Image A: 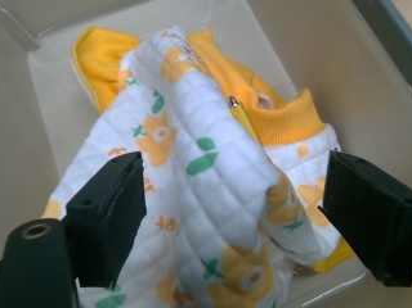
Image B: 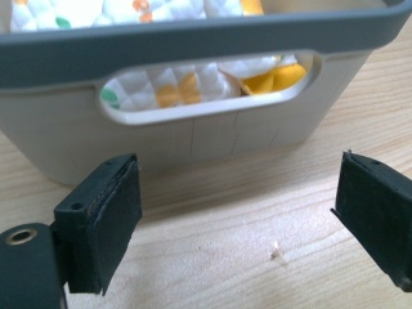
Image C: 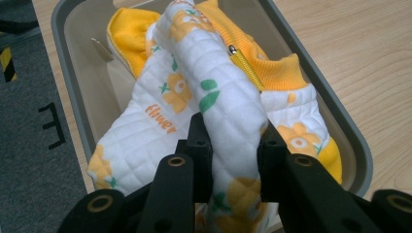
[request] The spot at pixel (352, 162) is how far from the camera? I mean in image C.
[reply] 16 cm.
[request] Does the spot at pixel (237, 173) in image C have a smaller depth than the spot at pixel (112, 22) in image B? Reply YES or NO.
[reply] YES.
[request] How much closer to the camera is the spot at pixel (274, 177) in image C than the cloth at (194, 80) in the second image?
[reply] 5 cm.
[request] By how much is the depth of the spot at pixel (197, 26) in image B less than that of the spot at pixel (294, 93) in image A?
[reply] 12 cm.
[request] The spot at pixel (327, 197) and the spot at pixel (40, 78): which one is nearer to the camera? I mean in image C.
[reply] The spot at pixel (327, 197).
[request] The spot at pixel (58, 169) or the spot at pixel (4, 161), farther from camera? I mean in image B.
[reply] The spot at pixel (4, 161).
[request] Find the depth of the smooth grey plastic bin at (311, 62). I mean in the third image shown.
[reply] 18 cm.
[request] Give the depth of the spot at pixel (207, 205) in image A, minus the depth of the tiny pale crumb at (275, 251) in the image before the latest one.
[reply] -5 cm.
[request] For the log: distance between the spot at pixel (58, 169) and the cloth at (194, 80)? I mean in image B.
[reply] 8 cm.
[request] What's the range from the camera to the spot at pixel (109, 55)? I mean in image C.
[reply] 27 cm.
